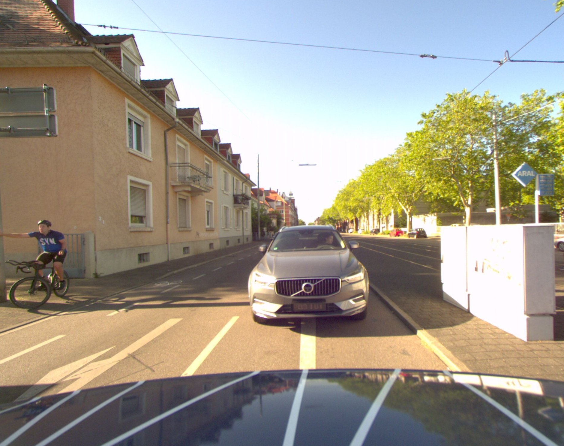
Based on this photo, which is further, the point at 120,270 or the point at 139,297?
the point at 120,270

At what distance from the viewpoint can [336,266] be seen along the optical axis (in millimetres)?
4437

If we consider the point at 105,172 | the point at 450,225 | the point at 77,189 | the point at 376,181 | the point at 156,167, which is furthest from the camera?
the point at 376,181

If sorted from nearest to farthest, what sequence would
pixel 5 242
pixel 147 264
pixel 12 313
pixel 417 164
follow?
pixel 12 313, pixel 5 242, pixel 147 264, pixel 417 164

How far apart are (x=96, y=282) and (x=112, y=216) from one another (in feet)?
8.40

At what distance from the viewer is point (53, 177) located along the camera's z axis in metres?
10.00

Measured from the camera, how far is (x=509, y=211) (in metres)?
40.3

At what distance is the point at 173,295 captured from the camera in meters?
7.83

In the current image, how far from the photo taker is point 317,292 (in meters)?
3.97

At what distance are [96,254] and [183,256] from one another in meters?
6.39

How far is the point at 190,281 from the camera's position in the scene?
9917 mm

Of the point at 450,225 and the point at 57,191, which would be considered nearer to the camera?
the point at 57,191

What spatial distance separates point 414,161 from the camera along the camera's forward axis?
85.5ft

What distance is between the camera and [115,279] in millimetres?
10173

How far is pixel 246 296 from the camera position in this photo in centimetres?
408

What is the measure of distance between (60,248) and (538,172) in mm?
33766

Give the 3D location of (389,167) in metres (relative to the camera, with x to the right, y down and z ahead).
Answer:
(18.61, -9.48, 45.88)

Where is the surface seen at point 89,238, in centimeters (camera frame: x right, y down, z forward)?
(-633, 53, 968)

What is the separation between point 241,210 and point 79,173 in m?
20.2

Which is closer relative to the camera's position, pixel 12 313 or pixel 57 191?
pixel 12 313

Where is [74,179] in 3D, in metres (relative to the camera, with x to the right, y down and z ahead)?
(-6.93, -1.43, 9.95)

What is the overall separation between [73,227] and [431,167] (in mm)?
28145

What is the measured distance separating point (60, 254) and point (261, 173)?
32.2 meters
